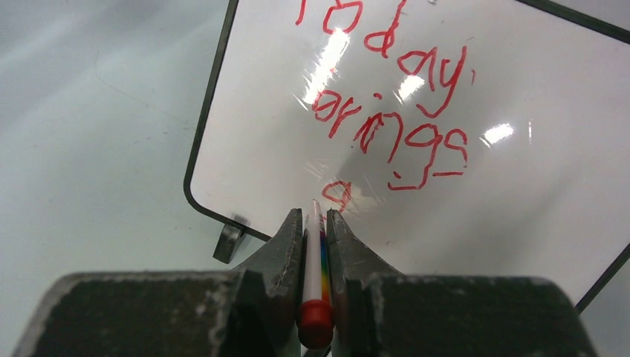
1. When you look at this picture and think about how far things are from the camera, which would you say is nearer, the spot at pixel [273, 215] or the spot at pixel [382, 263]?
The spot at pixel [382, 263].
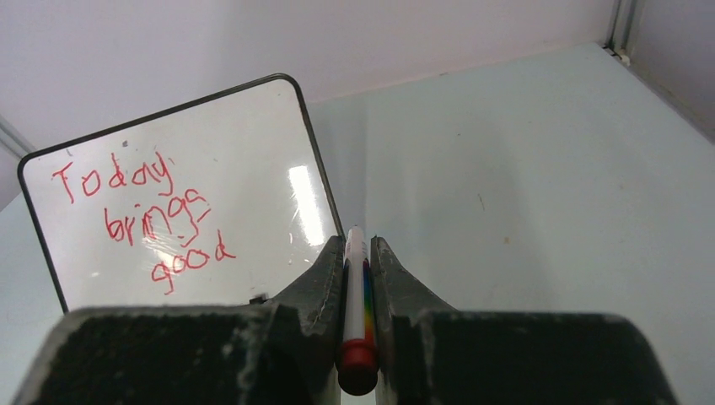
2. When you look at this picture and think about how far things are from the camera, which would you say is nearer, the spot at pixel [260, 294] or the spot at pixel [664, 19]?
The spot at pixel [260, 294].
